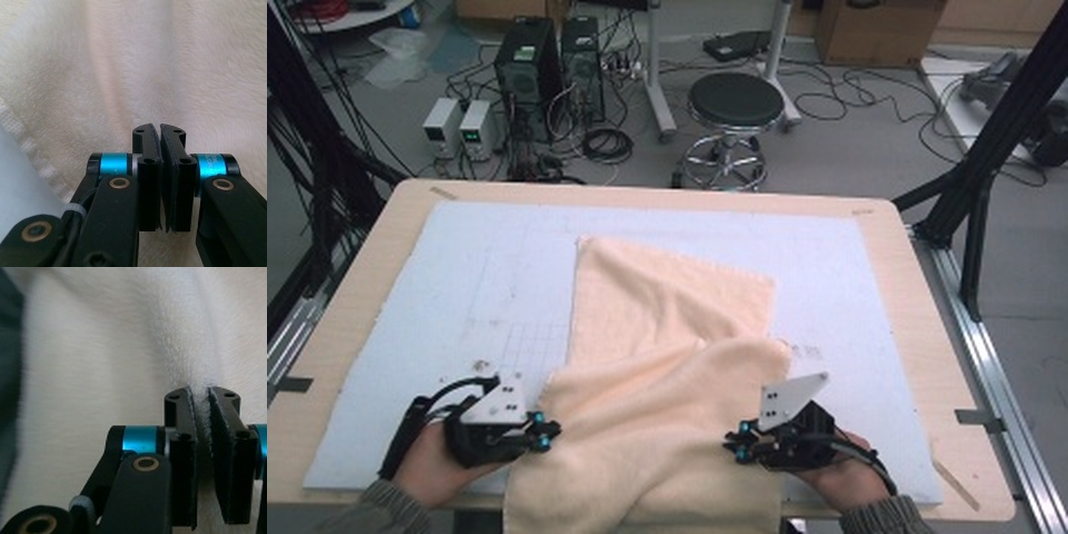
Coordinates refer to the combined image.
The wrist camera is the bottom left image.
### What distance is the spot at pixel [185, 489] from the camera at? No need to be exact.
8 centimetres

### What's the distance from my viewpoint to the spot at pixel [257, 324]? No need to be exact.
16 centimetres

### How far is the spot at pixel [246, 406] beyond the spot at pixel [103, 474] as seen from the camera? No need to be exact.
6 centimetres

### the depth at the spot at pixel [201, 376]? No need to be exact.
13 centimetres

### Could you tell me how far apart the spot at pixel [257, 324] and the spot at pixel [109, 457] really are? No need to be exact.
12 centimetres

